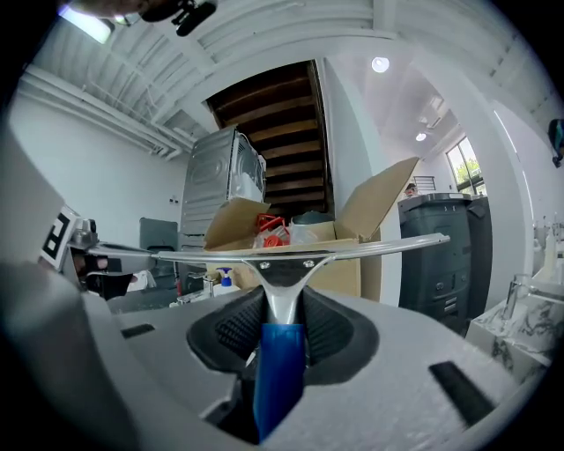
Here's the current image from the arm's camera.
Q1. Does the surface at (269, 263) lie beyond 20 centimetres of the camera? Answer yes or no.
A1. no

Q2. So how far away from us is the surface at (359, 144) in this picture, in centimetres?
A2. about 58.9 centimetres

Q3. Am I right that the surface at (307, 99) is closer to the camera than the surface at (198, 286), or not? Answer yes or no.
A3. no

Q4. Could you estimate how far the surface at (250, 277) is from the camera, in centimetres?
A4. about 36.8 centimetres

